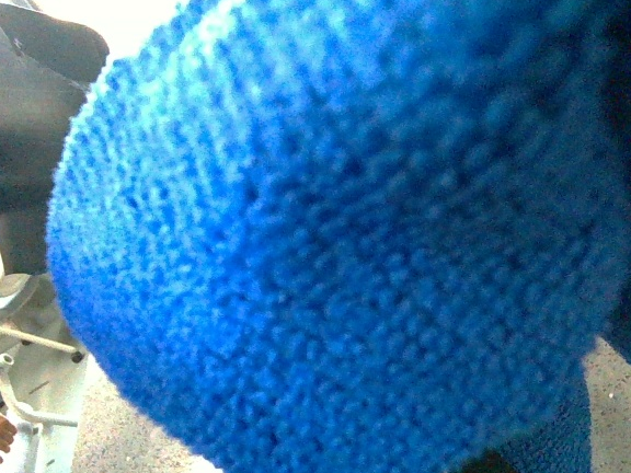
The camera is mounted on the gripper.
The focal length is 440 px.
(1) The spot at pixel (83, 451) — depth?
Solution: 43.5cm
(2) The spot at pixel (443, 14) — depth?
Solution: 4.3cm
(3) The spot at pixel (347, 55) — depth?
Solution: 4.4cm
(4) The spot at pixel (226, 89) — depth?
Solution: 4.9cm
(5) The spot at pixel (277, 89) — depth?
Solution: 4.6cm
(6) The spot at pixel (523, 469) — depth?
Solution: 9.2cm
